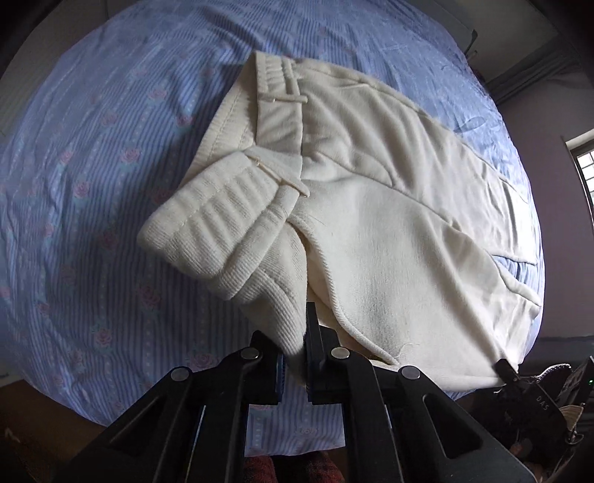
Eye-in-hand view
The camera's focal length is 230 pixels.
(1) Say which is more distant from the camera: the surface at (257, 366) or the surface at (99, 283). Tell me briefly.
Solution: The surface at (99, 283) is further.
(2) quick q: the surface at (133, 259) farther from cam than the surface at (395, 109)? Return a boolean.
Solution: False
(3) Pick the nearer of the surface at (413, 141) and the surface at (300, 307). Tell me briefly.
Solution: That would be the surface at (300, 307).
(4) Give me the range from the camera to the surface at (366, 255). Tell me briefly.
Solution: 18.6 cm.
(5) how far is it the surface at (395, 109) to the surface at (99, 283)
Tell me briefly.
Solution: Estimated: 41.3 cm.
